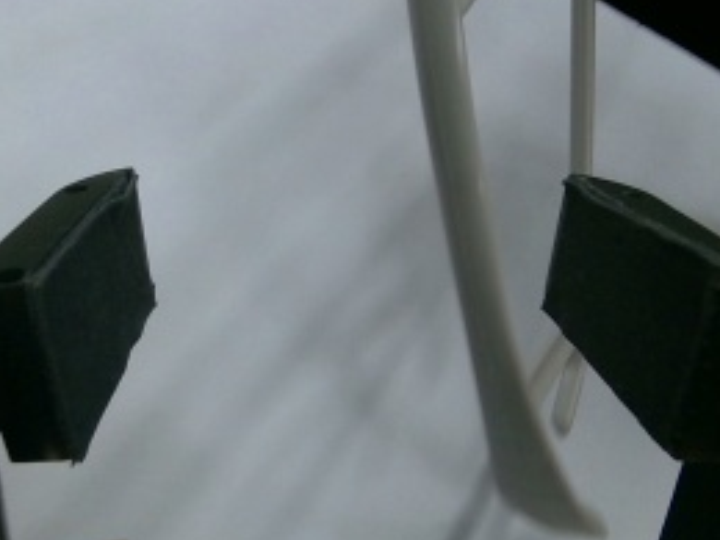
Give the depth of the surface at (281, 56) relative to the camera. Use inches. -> 13.4 inches
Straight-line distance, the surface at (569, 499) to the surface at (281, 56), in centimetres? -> 26.7 centimetres
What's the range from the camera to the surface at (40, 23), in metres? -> 0.300 metres
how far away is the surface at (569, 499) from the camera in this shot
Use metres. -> 0.247 metres
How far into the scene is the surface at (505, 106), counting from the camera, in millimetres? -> 378 millimetres
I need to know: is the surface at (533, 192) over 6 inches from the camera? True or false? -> True
